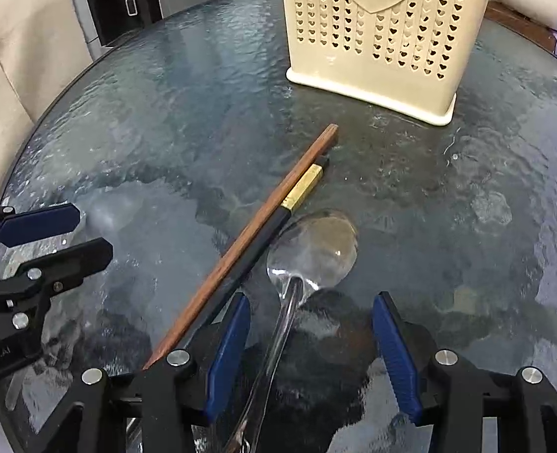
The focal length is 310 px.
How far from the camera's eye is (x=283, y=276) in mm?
126

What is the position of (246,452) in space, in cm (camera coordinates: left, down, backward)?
(1.5, 8.7, -9.4)

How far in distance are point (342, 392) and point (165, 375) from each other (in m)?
0.072

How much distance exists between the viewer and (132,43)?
337mm

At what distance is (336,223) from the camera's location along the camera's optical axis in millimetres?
149

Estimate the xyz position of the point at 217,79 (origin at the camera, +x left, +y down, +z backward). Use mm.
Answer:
(55, -126, -239)

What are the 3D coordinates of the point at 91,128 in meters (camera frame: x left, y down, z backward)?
(0.170, -0.085, -0.226)

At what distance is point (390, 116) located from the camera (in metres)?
0.194

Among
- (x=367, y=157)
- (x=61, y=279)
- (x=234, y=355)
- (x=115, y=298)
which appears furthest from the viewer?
(x=367, y=157)

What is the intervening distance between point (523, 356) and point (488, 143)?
0.488 feet

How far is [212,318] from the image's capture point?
12.8 cm

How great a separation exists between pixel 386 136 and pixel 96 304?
19.8 centimetres

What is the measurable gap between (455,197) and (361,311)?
89mm

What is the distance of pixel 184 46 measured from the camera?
29.5 centimetres

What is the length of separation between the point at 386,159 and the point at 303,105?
0.074m

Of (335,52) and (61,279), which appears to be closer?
(61,279)

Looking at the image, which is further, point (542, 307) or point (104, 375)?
point (542, 307)

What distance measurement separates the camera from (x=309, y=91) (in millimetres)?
216

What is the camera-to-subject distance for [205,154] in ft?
0.613

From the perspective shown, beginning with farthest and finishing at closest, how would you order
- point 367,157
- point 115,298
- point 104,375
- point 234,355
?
point 367,157, point 115,298, point 234,355, point 104,375

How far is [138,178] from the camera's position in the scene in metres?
0.182

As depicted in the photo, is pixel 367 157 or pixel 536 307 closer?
pixel 536 307
